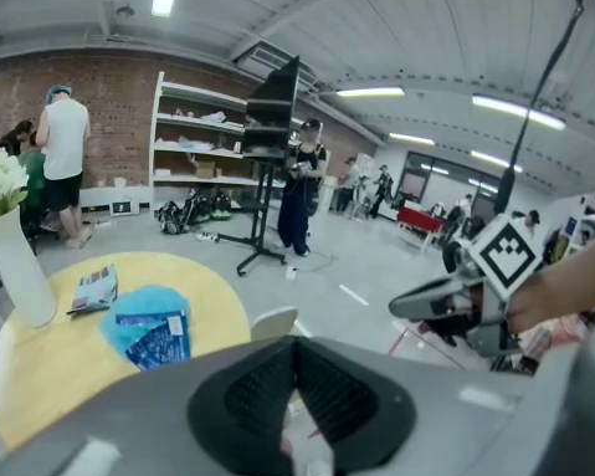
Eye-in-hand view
Q1. So how far is the wrapper @ (147, 311) from the shelves @ (199, 152)? Roughly is fine.
A1. 2.8 metres

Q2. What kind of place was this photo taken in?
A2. It was taken in a large indoor workspace with a brick wall and ceiling lights.

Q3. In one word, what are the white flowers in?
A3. Vase

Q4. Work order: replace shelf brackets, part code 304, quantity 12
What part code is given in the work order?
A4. The part code is 304.

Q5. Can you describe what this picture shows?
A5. A wide-angle view from a gripper shows a large indoor workspace with several people, a yellow table holding a vase and some packets, white shelving and a screen on a stand.

